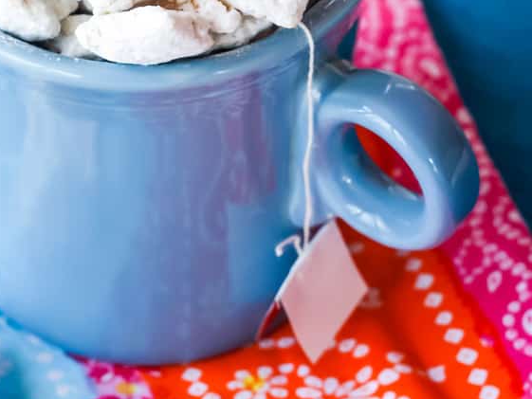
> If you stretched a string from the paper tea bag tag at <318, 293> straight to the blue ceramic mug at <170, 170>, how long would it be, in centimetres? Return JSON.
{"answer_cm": 5.3}
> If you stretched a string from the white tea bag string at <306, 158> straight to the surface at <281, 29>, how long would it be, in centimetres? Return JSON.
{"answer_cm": 3.0}
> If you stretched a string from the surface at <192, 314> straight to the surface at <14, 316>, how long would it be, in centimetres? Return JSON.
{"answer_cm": 4.0}
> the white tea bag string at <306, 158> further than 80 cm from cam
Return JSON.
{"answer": false}
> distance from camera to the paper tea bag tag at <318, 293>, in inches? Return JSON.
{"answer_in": 14.5}
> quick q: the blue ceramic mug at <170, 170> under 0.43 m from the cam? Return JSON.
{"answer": true}
